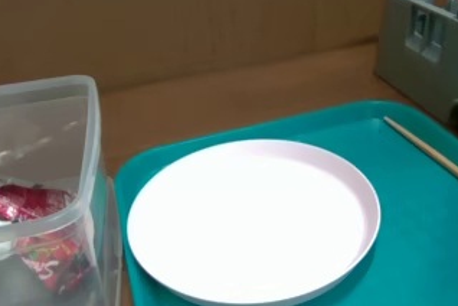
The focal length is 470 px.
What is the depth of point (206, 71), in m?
0.62
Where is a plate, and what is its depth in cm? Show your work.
Pixel: (252, 230)
Opposite edges: (128, 225), (378, 225)
Size in the image = 378 − 128 = 250 px
True size ≈ 18.1 cm
Depth = focal length × true size ÷ size in the image = 470 × 18.1 ÷ 250 = 34.0 cm
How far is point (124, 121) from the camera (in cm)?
52.2
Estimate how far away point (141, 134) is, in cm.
49.6
